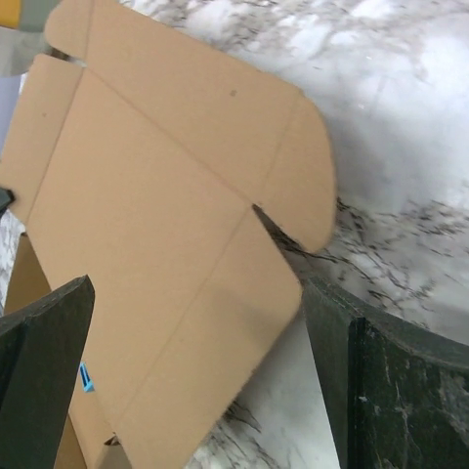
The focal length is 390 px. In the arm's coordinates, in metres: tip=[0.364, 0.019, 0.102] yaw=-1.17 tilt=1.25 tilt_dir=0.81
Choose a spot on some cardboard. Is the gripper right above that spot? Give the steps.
Cardboard: pixel (142, 155)
Where the gripper would land: (271, 286)
Error right in the picture ~ -0.107 m
Error up in the picture ~ 0.094 m
Picture right, in the arm's axes = (cos(yaw), sin(yaw)) = (cos(-1.17), sin(-1.17)) = (0.390, -0.921)
Picture up, in the arm's axes = (-sin(yaw), cos(yaw)) = (0.921, 0.390)
Move = error right * picture right + error up * picture up = -0.107 * (0.390, -0.921) + 0.094 * (0.921, 0.390) = (0.045, 0.135) m
Goal = tip + move = (0.364, 0.019) + (0.045, 0.135) = (0.409, 0.154) m
Distance to move = sqrt(0.045**2 + 0.135**2) = 0.142 m
Lined up (within 0.02 m)? 0.142 >= 0.02, so no
